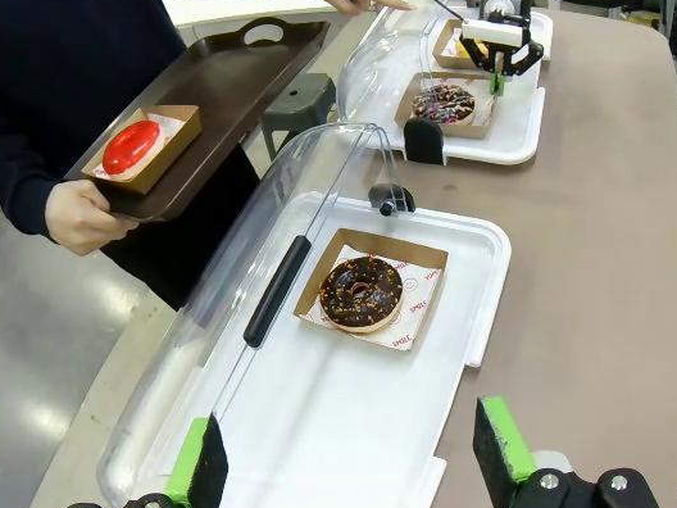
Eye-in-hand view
nearest to cam (the chocolate donut at 360,291|the spot at pixel 83,130): the chocolate donut at 360,291
the spot at pixel 1,299-the spot at pixel 263,220 closer to camera: the spot at pixel 263,220
distance between the spot at pixel 263,220 and the chocolate donut at 360,291: 156 millimeters
the spot at pixel 214,298 distance from viewpoint: 374 millimeters
the spot at pixel 294,14 distance from the spot at pixel 31,262: 2042 millimeters
